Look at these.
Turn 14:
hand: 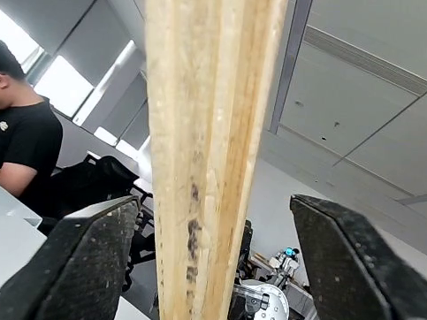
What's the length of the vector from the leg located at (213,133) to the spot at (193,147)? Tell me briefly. Approximately 0.8 centimeters.
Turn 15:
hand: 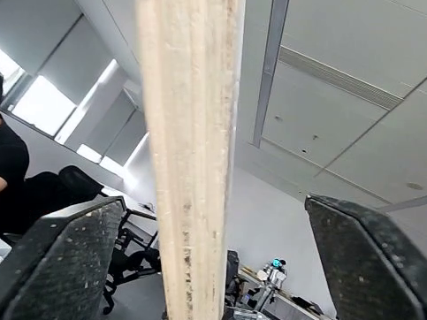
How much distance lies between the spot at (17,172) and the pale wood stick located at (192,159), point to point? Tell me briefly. Just about 123.0 centimeters.
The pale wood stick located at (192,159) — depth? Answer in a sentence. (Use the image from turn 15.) It's roughly 9.1 centimeters from the lens.
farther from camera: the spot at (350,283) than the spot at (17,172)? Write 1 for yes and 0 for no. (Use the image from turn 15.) 0
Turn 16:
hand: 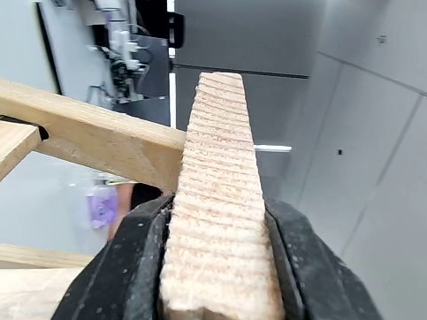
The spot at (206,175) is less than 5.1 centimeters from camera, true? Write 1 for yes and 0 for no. 0
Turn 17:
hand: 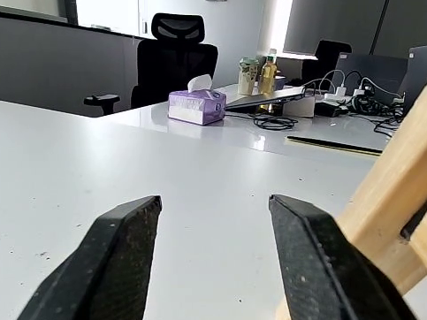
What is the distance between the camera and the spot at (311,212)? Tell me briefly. Close to 7.5 centimeters.
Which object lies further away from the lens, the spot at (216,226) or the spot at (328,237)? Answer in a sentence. The spot at (216,226) is farther.
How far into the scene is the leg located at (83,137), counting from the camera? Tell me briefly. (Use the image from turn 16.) About 13.0 centimeters from the camera.
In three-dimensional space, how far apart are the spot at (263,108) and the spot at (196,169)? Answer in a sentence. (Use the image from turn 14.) My estimate is 2.8 centimeters.
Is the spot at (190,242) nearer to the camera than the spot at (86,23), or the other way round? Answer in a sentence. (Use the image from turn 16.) It's the spot at (190,242).
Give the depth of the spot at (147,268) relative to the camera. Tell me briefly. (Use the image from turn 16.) 6.0 centimeters from the camera.
